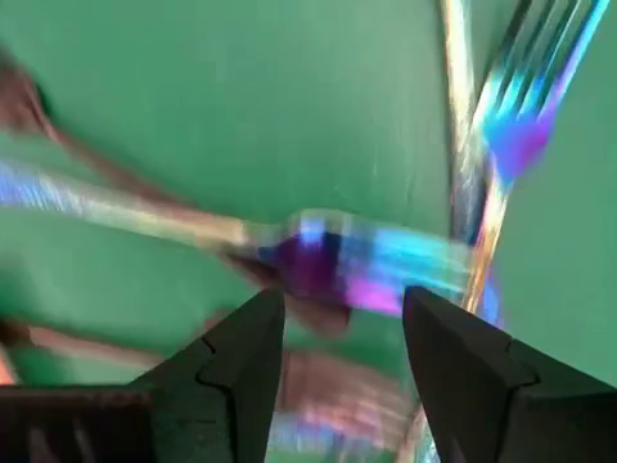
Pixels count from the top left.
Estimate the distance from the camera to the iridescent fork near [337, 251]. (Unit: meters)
0.158 meters.
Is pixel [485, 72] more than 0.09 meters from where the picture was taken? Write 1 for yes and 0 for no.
1
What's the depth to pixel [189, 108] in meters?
0.160 meters.
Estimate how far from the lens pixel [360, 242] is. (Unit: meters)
0.157 meters.
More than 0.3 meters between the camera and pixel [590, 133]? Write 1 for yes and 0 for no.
0
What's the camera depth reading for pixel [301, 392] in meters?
0.163 meters.
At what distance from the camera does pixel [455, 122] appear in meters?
0.153 meters.
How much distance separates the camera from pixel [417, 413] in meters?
0.161 meters.
